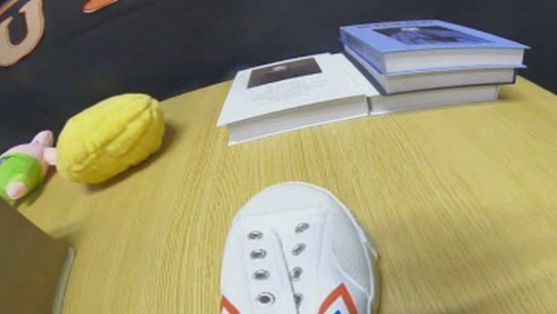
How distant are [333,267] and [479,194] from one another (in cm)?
15.0

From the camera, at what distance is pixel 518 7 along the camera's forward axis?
0.582 m

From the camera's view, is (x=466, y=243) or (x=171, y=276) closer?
(x=466, y=243)

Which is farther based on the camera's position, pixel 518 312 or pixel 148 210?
pixel 148 210

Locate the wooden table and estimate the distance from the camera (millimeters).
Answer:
(548,238), 170 millimeters

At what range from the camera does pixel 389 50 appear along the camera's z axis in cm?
31.3

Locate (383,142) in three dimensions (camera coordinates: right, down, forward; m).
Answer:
(0.099, -0.019, 0.315)

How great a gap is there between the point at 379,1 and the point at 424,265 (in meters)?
0.670

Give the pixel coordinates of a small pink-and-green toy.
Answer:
[17, 168]

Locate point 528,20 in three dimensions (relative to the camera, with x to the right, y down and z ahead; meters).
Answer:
(0.546, -0.436, 0.592)

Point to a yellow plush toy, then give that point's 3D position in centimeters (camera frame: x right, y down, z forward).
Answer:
(110, 138), at (-20.4, -3.8, 37.0)

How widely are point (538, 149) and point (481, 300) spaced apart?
194 millimetres

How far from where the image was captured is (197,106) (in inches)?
21.59

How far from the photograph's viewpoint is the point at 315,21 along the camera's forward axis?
685mm

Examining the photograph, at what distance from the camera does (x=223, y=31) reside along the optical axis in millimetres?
703

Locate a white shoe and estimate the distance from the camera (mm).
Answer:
(300, 310), 138 mm

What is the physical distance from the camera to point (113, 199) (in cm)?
38.1

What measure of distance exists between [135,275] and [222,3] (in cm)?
63.7

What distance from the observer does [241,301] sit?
0.501ft

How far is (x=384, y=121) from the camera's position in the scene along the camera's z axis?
34.8 cm

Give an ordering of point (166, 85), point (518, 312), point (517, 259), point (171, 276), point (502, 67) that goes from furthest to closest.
point (166, 85) → point (502, 67) → point (171, 276) → point (517, 259) → point (518, 312)
